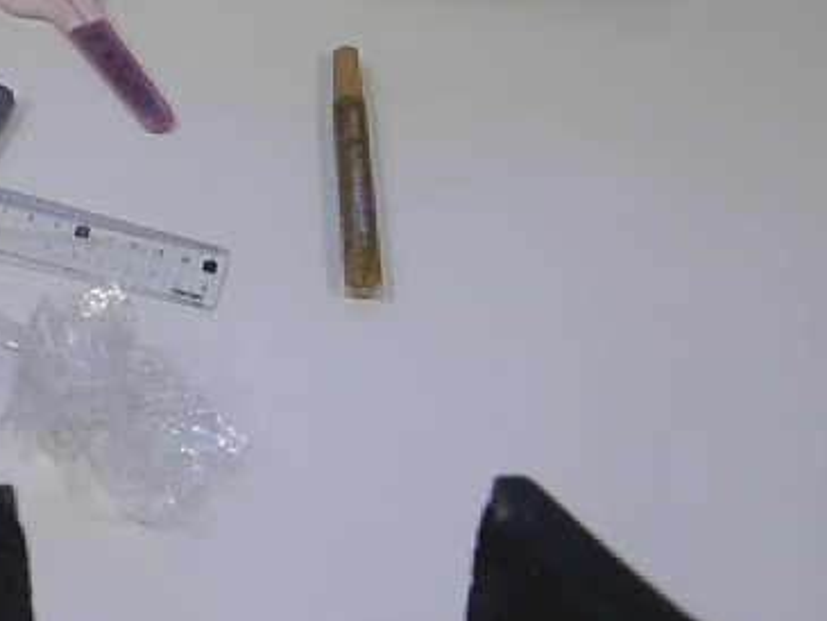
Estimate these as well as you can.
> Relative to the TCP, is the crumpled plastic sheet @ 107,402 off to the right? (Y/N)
N
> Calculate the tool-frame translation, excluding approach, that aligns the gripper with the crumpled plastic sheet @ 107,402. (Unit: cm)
left: 4.4 centimetres, then down: 12.5 centimetres
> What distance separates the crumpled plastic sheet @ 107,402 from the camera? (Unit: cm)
roughly 38.5 centimetres
